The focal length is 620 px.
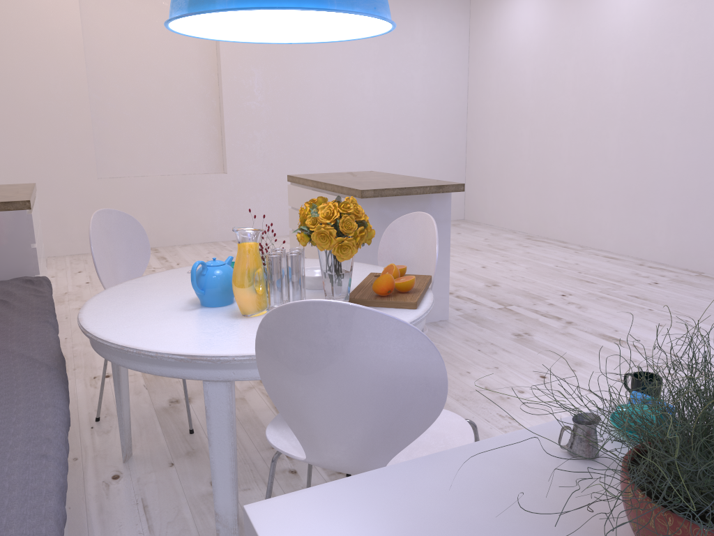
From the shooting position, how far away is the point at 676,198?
5028 mm

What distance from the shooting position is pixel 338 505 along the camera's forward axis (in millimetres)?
933

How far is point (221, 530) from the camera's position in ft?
5.47

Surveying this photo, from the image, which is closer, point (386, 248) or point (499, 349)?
point (386, 248)

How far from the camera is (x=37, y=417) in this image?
1.53 metres

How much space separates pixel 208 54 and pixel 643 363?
4.97 m

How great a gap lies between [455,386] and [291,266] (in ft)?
4.41

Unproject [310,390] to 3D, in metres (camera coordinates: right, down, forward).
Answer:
(-0.10, 0.26, 1.29)

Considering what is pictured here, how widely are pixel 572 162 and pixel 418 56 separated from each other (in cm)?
220

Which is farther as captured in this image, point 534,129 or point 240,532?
point 534,129

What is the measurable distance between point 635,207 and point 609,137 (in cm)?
69

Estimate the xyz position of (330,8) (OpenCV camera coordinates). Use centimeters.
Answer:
(-6, -55, 131)

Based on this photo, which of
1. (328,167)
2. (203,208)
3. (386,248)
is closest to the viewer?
(386,248)

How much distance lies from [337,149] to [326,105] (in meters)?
0.49

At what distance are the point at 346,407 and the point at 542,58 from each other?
580 cm

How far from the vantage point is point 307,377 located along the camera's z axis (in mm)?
1287

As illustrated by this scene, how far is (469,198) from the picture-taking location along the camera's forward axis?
24.9 ft

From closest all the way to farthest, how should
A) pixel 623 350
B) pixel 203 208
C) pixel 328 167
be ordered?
pixel 623 350
pixel 203 208
pixel 328 167

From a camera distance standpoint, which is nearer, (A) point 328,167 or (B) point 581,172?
(B) point 581,172

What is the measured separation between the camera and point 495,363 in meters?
3.11

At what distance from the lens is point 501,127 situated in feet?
22.6

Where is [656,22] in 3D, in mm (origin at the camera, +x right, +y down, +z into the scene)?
(2431, -1990, 5020)

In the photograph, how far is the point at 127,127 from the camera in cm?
597
